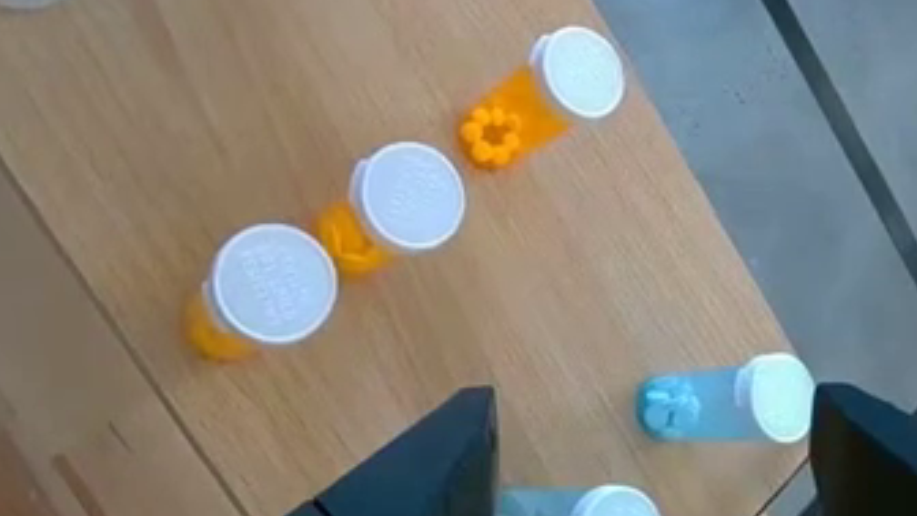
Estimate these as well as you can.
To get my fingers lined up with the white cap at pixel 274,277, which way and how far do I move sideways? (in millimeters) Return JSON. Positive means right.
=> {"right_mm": -77}
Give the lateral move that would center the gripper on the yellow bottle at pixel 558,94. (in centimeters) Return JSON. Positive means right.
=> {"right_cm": -1.8}
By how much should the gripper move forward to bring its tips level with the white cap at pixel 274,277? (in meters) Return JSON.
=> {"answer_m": 0.080}
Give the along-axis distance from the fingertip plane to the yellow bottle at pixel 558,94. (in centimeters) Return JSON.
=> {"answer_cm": 14.3}
